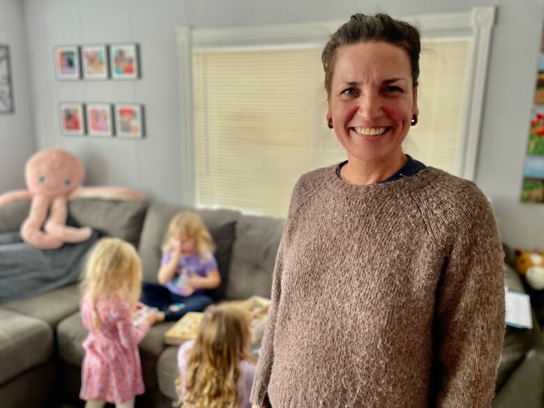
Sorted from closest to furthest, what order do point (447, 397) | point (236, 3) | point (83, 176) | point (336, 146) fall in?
point (447, 397) → point (336, 146) → point (236, 3) → point (83, 176)

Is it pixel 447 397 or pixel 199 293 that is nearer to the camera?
pixel 447 397

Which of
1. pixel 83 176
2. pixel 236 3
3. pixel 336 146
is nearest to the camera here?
pixel 336 146

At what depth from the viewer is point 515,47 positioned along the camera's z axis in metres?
2.15

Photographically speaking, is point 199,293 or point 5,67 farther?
point 5,67

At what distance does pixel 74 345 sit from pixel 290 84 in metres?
1.80

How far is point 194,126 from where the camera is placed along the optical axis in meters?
2.94

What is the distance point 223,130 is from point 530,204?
1805 mm

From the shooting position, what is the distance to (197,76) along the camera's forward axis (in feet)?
9.38

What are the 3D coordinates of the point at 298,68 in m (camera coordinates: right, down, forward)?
(0.15, -0.79, 2.58)

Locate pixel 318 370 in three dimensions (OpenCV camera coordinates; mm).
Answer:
(86, 310, 829)

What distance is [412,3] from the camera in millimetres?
2277

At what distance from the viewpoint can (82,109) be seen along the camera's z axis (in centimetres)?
324

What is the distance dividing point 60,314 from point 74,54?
1889 mm

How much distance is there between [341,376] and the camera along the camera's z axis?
0.80 m

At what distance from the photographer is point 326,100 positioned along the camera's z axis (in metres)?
0.91

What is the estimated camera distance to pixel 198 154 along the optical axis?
2.98 m

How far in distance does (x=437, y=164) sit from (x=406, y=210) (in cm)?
180

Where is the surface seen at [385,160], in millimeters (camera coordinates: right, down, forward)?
(202, -78, 794)

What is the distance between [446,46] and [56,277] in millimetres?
2529

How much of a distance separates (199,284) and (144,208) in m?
0.84

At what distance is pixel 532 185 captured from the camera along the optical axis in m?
2.25
